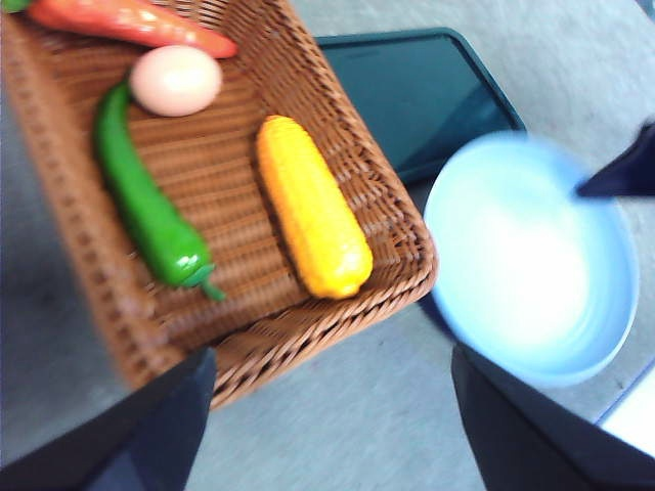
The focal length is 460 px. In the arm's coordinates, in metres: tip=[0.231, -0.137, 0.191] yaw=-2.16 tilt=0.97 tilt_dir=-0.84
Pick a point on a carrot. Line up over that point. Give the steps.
Carrot: pixel (133, 19)
Going straight down, the gripper lands at: (229, 457)
Offset right in the picture ≈ -0.104 m
Offset up in the picture ≈ 0.246 m
Picture right, in the arm's axes = (cos(yaw), sin(yaw)) = (cos(-2.16), sin(-2.16)) = (-0.556, -0.831)
Picture up, in the arm's axes = (-sin(yaw), cos(yaw)) = (0.831, -0.556)
Move = offset right × picture right + offset up × picture up = -0.104 × (-0.556, -0.831) + 0.246 × (0.831, -0.556) = (0.262, -0.050) m
Goal = tip + move = (0.231, -0.137) + (0.262, -0.050) = (0.493, -0.187) m
Distance to move = √(0.262² + (-0.050)²) = 0.267 m
Lined up before the move (within 0.02 m)? 0.267 ≥ 0.02, so no
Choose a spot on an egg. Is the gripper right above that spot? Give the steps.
Egg: pixel (177, 80)
Going straight down, the gripper lands at: (229, 457)
Offset right in the picture ≈ -0.070 m
Offset up in the picture ≈ 0.212 m
Picture right, in the arm's axes = (cos(yaw), sin(yaw)) = (cos(-2.16), sin(-2.16)) = (-0.556, -0.831)
Picture up, in the arm's axes = (-sin(yaw), cos(yaw)) = (0.831, -0.556)
Move = offset right × picture right + offset up × picture up = -0.070 × (-0.556, -0.831) + 0.212 × (0.831, -0.556) = (0.215, -0.060) m
Goal = tip + move = (0.231, -0.137) + (0.215, -0.060) = (0.446, -0.197) m
Distance to move = √(0.215² + (-0.060)²) = 0.223 m
Lined up (within 0.02 m)? 0.223 ≥ 0.02, so no
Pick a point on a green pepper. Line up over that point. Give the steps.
Green pepper: pixel (147, 204)
Going straight down, the gripper lands at: (229, 457)
Offset right in the picture ≈ -0.069 m
Offset up in the picture ≈ 0.120 m
Picture right, in the arm's axes = (cos(yaw), sin(yaw)) = (cos(-2.16), sin(-2.16)) = (-0.556, -0.831)
Picture up, in the arm's axes = (-sin(yaw), cos(yaw)) = (0.831, -0.556)
Move = offset right × picture right + offset up × picture up = -0.069 × (-0.556, -0.831) + 0.120 × (0.831, -0.556) = (0.138, -0.009) m
Goal = tip + move = (0.231, -0.137) + (0.138, -0.009) = (0.369, -0.146) m
Distance to move = √(0.138² + (-0.009)²) = 0.138 m
Lined up before the move (within 0.02 m)? 0.138 ≥ 0.02, so no
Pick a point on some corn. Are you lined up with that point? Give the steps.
Corn: pixel (311, 204)
Going straight down, the gripper lands at: (229, 457)
Offset right in the picture ≈ 0.024 m
Offset up in the picture ≈ 0.140 m
Picture right, in the arm's axes = (cos(yaw), sin(yaw)) = (cos(-2.16), sin(-2.16)) = (-0.556, -0.831)
Picture up, in the arm's axes = (-sin(yaw), cos(yaw)) = (0.831, -0.556)
Move = offset right × picture right + offset up × picture up = 0.024 × (-0.556, -0.831) + 0.140 × (0.831, -0.556) = (0.103, -0.098) m
Goal = tip + move = (0.231, -0.137) + (0.103, -0.098) = (0.334, -0.235) m
Distance to move = √(0.103² + (-0.098)²) = 0.142 m
Lined up (within 0.02 m)? 0.142 ≥ 0.02, so no
